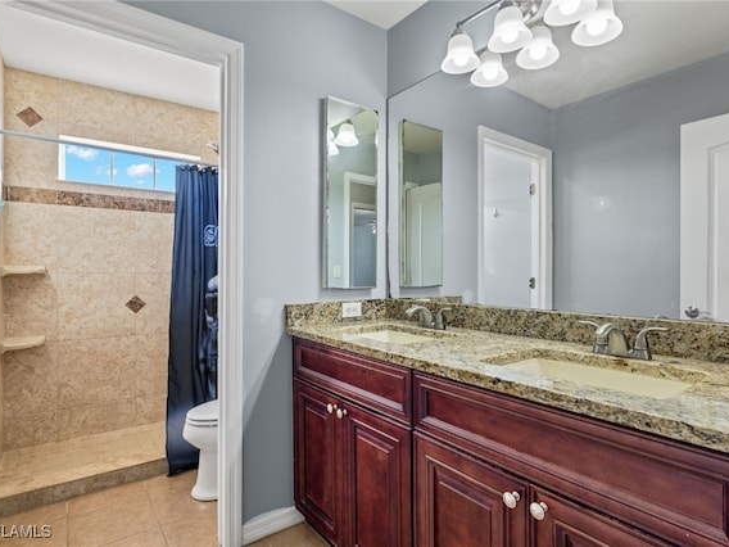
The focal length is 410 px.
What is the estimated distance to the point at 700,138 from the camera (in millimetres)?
1218

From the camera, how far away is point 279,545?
181cm

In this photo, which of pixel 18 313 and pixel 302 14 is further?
pixel 18 313

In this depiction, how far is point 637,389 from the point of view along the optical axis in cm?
116

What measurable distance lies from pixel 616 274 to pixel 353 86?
1567 millimetres

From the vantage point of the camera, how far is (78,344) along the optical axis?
2.90 meters

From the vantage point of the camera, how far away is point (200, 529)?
76.2 inches

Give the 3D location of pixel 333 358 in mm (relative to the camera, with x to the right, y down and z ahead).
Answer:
(-126, 344, 1670)

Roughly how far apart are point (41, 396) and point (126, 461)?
2.77 ft

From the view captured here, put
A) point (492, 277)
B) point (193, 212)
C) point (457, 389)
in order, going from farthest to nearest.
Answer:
point (193, 212) → point (492, 277) → point (457, 389)

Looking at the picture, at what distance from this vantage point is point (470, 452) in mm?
1107

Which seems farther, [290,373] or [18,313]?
[18,313]

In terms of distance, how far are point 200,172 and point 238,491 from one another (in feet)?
6.24

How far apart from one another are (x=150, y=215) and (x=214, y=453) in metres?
1.86

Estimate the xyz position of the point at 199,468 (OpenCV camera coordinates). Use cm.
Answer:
(-90, 106, 227)

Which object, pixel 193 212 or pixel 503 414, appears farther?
pixel 193 212

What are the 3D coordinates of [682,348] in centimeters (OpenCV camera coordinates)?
(96, 23, 123)

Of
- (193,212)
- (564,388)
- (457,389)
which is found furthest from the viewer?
(193,212)

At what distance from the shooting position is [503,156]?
1.80 metres

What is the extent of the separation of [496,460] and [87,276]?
2.99 metres

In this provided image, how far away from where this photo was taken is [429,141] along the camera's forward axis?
2.18 meters

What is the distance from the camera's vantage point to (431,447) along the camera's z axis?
4.02ft

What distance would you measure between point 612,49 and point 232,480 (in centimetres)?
224
